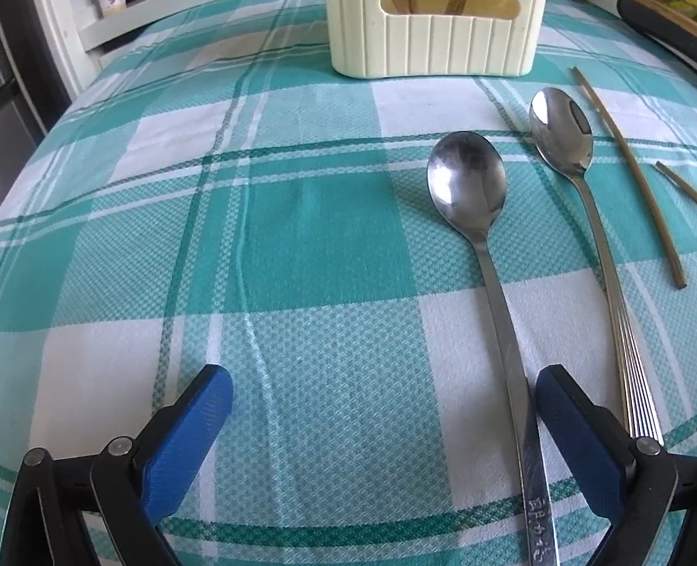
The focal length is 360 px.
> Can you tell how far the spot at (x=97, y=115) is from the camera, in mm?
259 millimetres
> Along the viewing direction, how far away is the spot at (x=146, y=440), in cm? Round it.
7 centimetres
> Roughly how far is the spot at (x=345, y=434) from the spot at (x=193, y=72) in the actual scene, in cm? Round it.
33 centimetres
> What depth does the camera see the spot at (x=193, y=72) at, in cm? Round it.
27 centimetres
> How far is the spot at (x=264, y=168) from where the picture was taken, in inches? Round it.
7 inches
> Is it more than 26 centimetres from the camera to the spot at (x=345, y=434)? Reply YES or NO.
NO
